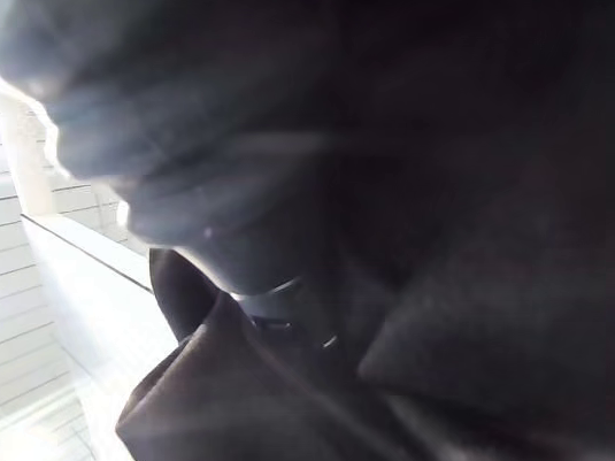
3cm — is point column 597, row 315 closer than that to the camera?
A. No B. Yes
A. No
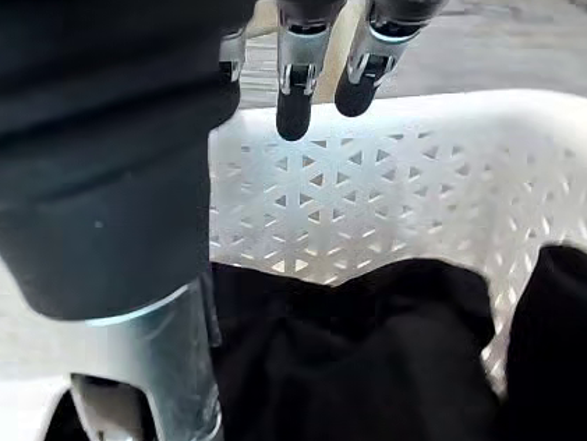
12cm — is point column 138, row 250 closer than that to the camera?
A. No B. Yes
B. Yes
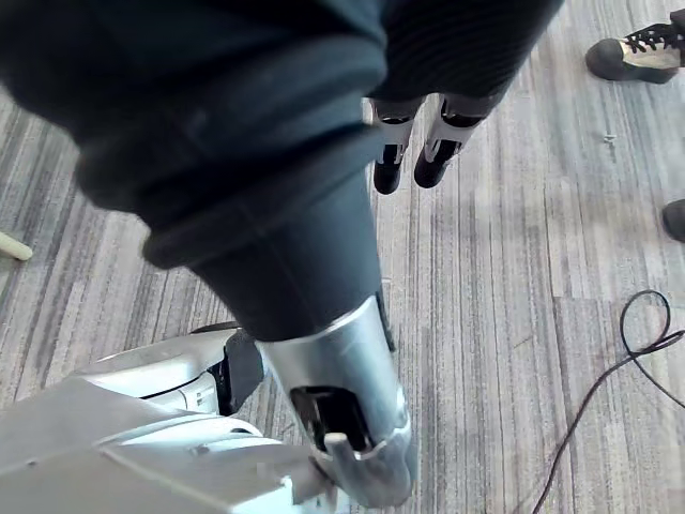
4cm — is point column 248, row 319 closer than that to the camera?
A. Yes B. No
B. No
